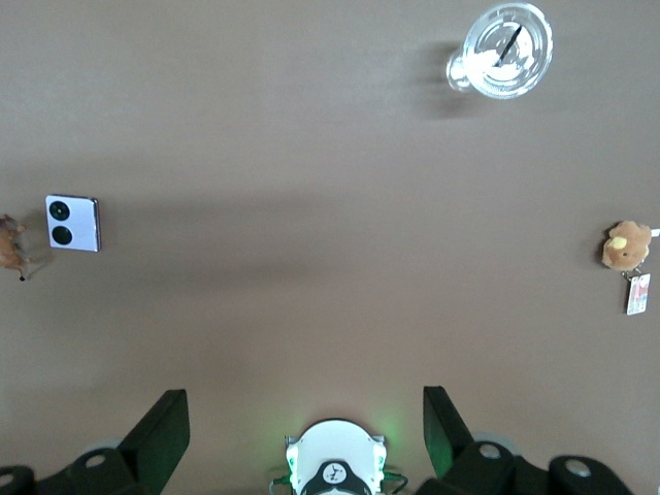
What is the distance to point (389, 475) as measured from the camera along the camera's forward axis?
773 millimetres

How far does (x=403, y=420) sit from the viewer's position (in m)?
0.742

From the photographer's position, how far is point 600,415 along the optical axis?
731 mm

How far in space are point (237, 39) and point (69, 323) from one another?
0.556 meters

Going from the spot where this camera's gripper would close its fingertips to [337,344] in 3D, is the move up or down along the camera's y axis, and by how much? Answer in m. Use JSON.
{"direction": "down", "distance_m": 0.108}

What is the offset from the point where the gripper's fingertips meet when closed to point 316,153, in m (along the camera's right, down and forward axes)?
(-0.014, -0.205, 0.440)

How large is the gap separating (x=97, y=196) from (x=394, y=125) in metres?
0.477

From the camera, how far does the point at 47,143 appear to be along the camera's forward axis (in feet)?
1.992

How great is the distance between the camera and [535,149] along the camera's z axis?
0.596 m

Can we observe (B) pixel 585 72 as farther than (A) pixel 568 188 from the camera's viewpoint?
No

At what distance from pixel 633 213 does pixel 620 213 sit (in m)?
0.021

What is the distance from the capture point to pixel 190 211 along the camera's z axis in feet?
2.080

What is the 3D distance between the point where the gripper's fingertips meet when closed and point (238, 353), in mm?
579

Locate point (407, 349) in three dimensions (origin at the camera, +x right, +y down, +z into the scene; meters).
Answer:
(0.132, 0.175, 0.699)

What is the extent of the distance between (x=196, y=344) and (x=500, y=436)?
0.590 meters

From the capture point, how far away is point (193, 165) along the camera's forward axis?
0.612 meters

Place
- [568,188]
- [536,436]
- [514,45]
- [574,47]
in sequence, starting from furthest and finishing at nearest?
[536,436], [568,188], [574,47], [514,45]

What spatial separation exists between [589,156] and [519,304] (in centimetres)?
25.6

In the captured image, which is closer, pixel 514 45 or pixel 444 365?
pixel 514 45

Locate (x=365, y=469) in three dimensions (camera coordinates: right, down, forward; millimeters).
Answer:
(56, 377, 677)

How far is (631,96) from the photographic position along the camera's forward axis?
572mm

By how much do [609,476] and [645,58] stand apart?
26.71 inches

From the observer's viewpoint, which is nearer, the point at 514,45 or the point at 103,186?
the point at 514,45

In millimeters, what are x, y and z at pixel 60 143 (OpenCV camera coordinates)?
(-418, -162, 607)

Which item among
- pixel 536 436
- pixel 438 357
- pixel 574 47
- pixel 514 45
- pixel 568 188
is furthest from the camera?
pixel 536 436

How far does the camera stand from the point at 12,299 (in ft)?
2.246

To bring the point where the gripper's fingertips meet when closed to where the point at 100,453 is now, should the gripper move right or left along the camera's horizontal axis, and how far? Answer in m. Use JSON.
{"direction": "left", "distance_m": 0.051}
